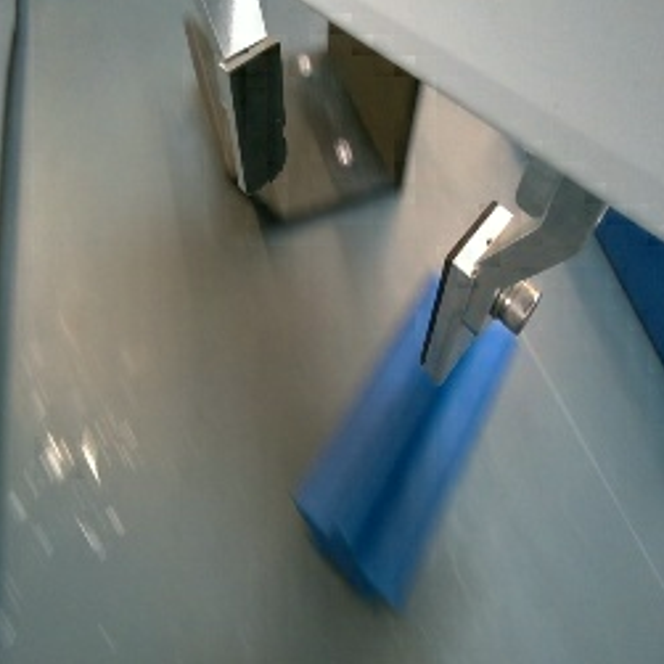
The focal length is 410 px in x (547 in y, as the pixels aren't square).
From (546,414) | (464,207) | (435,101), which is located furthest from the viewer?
(435,101)

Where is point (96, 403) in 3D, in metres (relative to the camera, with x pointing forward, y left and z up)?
(0.183, 0.106, -0.024)

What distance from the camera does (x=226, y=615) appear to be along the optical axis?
0.151 metres

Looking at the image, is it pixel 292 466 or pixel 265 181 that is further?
pixel 292 466

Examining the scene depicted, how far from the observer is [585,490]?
179 millimetres

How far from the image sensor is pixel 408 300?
0.714 feet

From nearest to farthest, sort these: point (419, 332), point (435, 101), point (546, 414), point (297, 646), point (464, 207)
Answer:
point (297, 646)
point (419, 332)
point (546, 414)
point (464, 207)
point (435, 101)

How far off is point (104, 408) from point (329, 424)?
101 millimetres

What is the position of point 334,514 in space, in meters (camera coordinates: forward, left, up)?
(0.138, -0.001, -0.046)

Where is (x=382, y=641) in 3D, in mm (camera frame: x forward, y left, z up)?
(150, -18, -85)

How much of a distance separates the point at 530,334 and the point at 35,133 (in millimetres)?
312

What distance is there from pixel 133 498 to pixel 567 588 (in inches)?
6.88

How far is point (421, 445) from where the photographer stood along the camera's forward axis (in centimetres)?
15.0

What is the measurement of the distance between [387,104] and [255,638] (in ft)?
0.684

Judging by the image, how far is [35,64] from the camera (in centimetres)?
29.1

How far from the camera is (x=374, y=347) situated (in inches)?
8.03

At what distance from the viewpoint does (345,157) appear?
24.8 cm

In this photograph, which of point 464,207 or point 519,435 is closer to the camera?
point 519,435

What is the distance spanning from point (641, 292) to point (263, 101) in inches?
8.13

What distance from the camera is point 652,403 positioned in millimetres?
199

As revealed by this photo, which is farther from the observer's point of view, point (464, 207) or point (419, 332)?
point (464, 207)

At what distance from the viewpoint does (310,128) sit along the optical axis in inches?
10.37

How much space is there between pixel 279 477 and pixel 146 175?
0.541 feet
